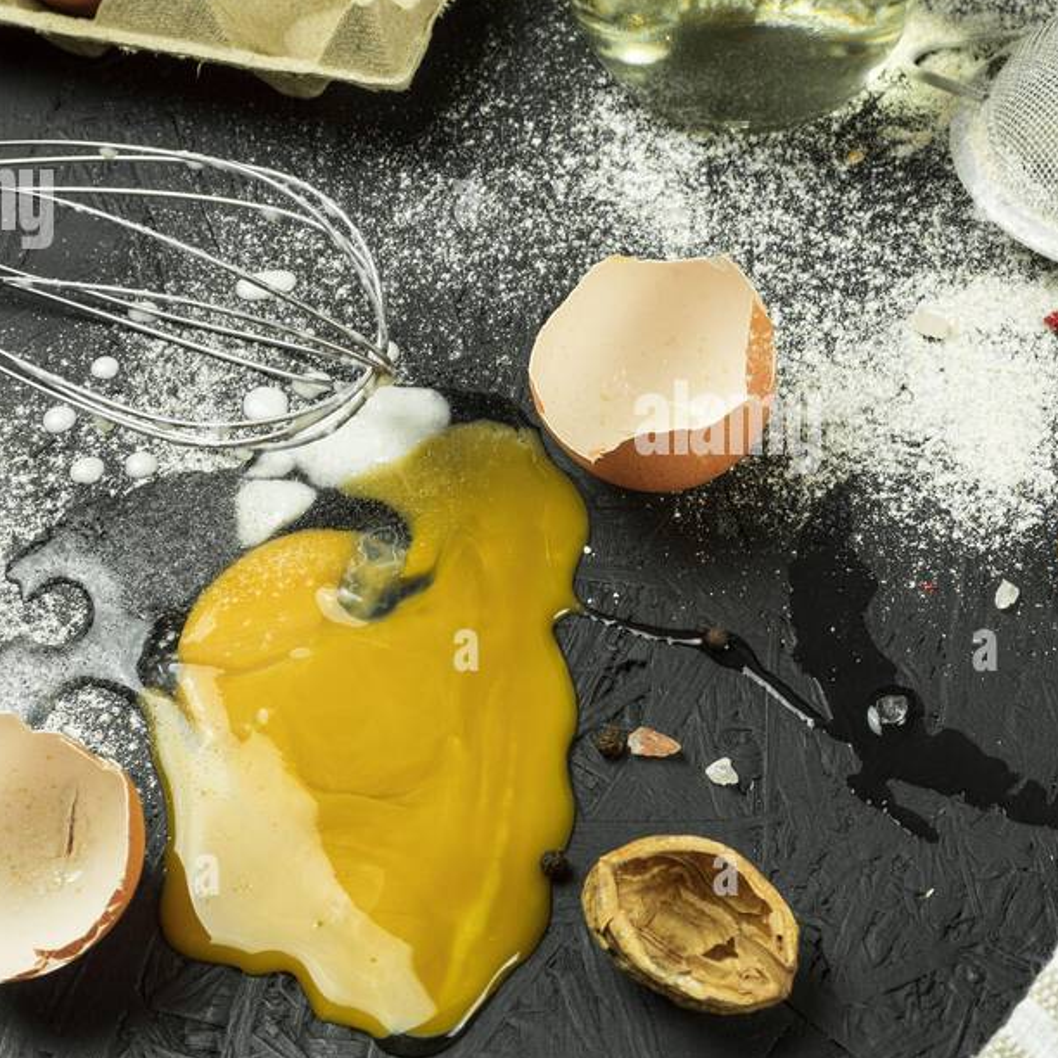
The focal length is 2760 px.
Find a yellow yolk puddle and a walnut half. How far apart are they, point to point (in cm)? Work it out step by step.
Yellow yolk puddle: pixel (382, 742), depth ~ 50.5 cm
Walnut half: pixel (692, 924), depth ~ 48.7 cm
Offset in the image plane ~ 6.5 cm
Depth offset = 50.5 - 48.7 = 1.8 cm
Distance = sqrt(offset in the image plane**2 + depth offset**2) = sqrt(6.5**2 + 1.8**2) = 6.7 cm
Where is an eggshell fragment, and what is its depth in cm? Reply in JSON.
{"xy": [11, 846], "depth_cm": 49.0}
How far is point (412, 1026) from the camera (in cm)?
48.3
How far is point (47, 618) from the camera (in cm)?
52.1
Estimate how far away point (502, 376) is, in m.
0.543
